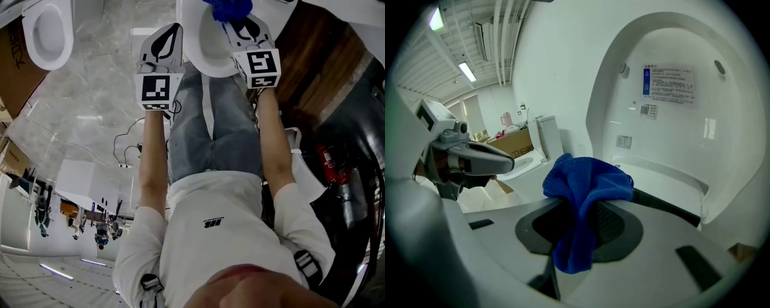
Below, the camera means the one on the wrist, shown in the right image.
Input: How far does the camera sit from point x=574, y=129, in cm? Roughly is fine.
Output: Approximately 70 centimeters.
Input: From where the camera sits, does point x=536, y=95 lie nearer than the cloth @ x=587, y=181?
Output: No.
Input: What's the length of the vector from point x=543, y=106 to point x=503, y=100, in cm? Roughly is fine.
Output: Approximately 391 centimeters.
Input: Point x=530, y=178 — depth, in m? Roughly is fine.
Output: Approximately 0.65 meters.
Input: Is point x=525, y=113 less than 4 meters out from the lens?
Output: Yes.
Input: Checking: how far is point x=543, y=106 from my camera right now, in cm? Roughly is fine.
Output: Approximately 102 centimeters.
